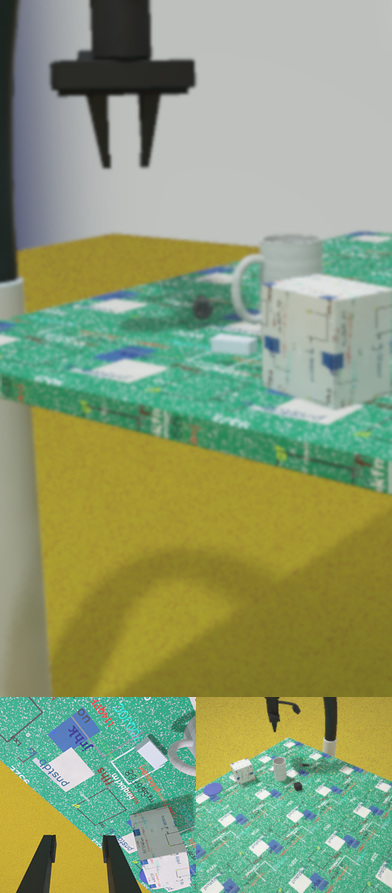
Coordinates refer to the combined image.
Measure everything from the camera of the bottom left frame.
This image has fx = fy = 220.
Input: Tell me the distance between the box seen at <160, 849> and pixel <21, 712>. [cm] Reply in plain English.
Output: Measured in 3D, the distance from the box seen at <160, 849> to pixel <21, 712> is 28.0 cm.
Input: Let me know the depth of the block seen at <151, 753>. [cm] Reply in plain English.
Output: Seen from the camera, the block seen at <151, 753> lies at a depth of 31.0 cm.
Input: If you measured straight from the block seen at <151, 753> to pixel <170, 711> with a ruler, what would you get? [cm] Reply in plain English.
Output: The 3D distance between the block seen at <151, 753> and pixel <170, 711> comes to 5.7 cm.
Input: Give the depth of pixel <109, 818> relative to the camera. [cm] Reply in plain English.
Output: From the lens, pixel <109, 818> is about 41.2 cm away.
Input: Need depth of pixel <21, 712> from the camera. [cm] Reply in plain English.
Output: The distance between the lens and pixel <21, 712> is 27.5 cm.
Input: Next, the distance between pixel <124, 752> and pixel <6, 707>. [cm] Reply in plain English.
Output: Going straight from pixel <124, 752> to pixel <6, 707> covers 17.2 cm.
